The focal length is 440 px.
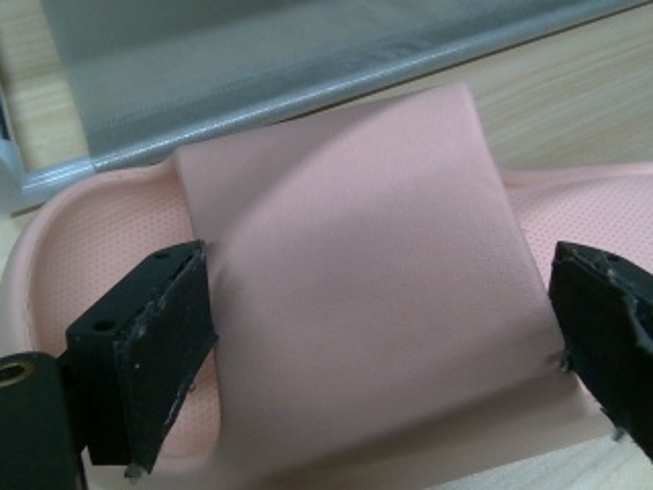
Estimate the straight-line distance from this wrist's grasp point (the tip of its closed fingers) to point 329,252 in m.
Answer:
0.01

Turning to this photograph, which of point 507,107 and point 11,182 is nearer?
point 11,182

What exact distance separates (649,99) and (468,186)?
18.3cm

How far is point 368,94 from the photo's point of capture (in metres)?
0.21

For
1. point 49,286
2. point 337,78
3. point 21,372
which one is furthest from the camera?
point 337,78

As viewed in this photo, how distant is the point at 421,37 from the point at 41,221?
187 millimetres

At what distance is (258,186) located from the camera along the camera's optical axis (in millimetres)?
118

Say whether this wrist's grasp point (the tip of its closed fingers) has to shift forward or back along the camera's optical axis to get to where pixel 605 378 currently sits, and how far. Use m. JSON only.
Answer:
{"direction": "back", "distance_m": 0.033}

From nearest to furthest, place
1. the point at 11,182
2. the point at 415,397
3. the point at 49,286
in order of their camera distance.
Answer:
the point at 415,397
the point at 49,286
the point at 11,182

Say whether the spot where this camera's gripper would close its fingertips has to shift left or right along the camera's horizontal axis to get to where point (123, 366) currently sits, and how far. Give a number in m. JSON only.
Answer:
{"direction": "left", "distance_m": 0.042}

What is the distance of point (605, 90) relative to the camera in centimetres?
22.3

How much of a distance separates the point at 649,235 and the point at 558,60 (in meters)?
0.12

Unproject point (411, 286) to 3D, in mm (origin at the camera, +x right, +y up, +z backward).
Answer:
(20, -10, -103)

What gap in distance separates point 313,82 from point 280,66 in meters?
0.02

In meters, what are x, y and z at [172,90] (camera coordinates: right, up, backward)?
(-0.068, 0.068, -0.198)

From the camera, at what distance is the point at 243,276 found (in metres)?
0.11

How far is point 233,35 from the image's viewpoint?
0.21 meters

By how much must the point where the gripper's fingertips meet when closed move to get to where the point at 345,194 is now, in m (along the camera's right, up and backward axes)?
(-0.008, 0.020, 0.000)

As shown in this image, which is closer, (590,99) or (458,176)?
(458,176)

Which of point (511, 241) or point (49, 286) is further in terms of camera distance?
point (49, 286)

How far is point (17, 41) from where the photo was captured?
0.681 ft

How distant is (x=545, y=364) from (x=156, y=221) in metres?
0.12

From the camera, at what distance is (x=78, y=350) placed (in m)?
0.06

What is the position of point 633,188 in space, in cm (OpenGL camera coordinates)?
(11.0, 2.0, -15.5)

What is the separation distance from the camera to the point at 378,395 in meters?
0.10

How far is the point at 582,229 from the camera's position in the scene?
14.7 centimetres
